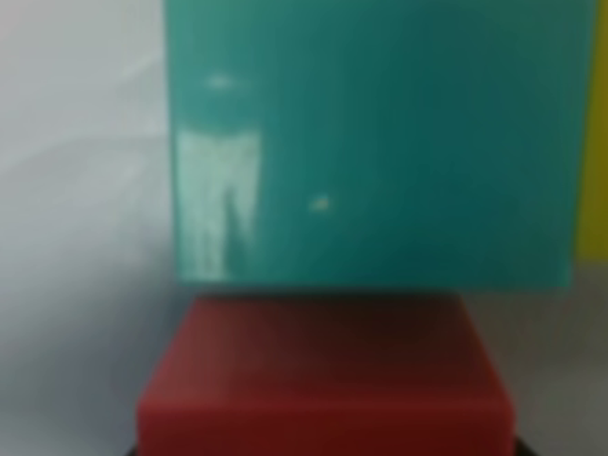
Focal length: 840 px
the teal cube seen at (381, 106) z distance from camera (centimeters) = 9
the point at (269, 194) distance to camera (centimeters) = 9
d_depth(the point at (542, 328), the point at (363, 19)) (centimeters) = 5
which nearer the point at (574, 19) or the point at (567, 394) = point at (574, 19)
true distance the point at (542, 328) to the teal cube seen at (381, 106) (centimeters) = 6
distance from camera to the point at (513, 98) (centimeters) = 9
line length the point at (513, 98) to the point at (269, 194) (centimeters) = 3
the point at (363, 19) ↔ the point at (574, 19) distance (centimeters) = 2
